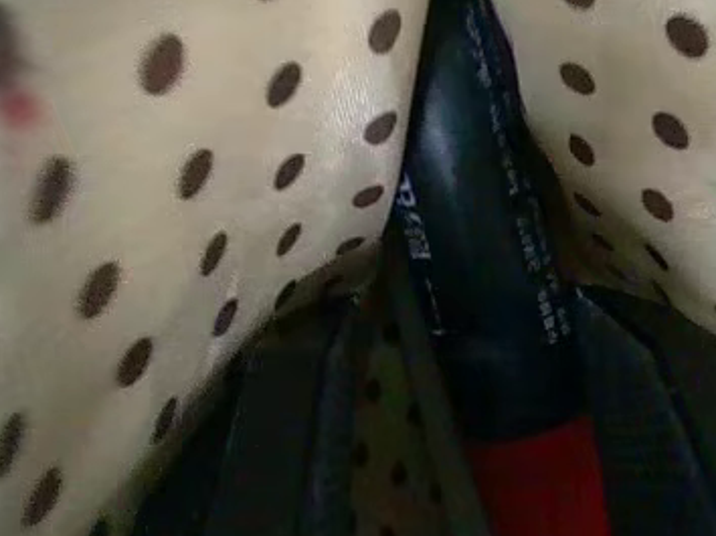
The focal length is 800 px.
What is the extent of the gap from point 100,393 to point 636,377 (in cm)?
4.8

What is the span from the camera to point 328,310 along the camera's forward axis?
87 mm

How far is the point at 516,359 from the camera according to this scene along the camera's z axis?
3.74 inches

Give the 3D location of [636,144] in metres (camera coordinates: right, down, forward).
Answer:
(0.028, -0.012, 0.077)

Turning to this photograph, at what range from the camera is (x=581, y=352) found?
91 mm

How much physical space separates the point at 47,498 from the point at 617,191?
0.208 ft

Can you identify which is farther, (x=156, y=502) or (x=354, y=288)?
(x=354, y=288)

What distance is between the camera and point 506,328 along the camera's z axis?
94mm

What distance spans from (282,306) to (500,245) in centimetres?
2.6

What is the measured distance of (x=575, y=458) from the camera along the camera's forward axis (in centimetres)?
9.9

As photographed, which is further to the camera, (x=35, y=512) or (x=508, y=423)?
(x=508, y=423)

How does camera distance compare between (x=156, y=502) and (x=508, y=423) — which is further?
(x=508, y=423)

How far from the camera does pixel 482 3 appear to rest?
84mm

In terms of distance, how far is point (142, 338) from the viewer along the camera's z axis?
0.223 ft

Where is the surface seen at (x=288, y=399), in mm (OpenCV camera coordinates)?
(-6, 11, 70)

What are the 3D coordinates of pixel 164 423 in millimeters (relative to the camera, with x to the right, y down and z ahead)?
(-17, 14, 73)

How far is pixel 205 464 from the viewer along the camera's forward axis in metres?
0.071

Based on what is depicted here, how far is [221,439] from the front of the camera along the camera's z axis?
0.239 feet

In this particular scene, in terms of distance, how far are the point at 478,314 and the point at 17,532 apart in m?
0.053

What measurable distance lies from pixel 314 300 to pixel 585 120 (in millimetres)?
36

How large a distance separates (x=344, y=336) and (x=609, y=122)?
34 mm
